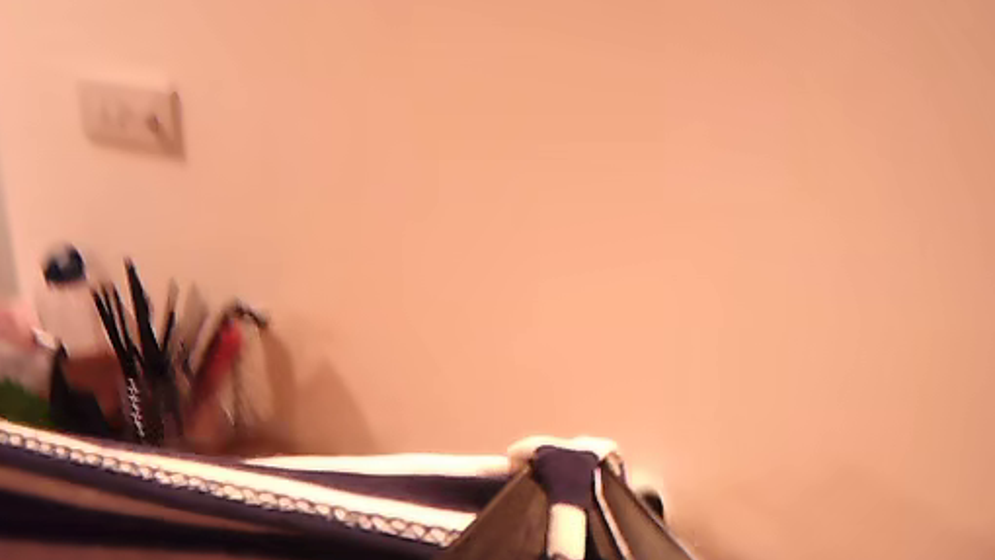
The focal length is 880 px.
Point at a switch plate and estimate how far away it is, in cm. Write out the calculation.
Location: (131, 116)
Endpoints: (128, 151), (135, 85)
Apparent size = √((135 − 128)² + (151 − 85)²) = 66 px
Real size ≈ 8.6 cm
Depth = focal length × real size ÷ apparent size = 880 × 8.6 ÷ 66 = 114.7 cm
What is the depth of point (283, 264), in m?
1.119
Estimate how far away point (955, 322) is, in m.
0.847
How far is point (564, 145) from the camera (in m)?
0.926
